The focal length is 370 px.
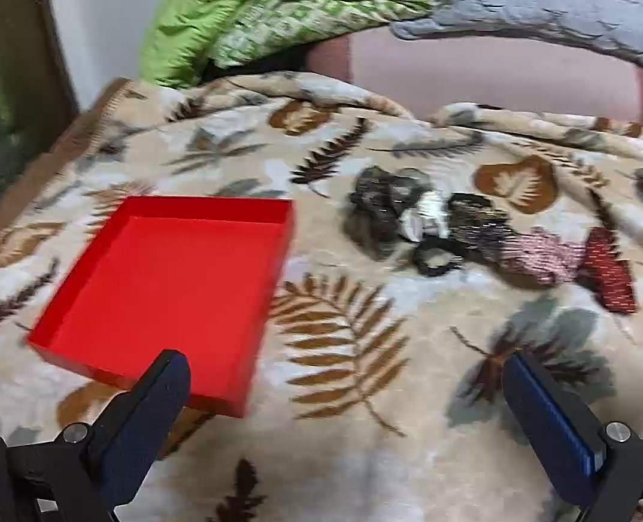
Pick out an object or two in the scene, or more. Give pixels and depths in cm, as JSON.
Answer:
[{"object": "red tray", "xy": [170, 289], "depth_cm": 35.8}]

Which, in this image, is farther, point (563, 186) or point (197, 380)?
point (563, 186)

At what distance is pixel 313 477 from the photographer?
22.4cm

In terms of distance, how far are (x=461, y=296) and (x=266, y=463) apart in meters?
0.227

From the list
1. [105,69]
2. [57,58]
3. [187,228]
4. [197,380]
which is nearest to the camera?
[197,380]

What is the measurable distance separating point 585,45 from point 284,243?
2.361 feet

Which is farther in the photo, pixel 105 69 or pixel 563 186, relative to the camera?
pixel 105 69

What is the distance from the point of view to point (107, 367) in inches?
11.53

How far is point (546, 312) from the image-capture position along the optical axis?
0.973 ft

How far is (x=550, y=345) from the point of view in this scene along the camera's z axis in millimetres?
278

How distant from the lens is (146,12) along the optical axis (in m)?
0.827

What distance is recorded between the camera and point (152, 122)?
62.1 centimetres

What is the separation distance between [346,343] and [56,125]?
1.200 m

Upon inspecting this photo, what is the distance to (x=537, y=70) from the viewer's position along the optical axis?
0.546 m

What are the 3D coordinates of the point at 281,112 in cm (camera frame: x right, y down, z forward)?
(-7.7, -27.0, 63.5)

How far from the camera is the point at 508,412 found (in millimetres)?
241

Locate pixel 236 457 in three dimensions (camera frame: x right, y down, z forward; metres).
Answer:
(-0.064, 0.143, 0.237)

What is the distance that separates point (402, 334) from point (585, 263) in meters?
0.193
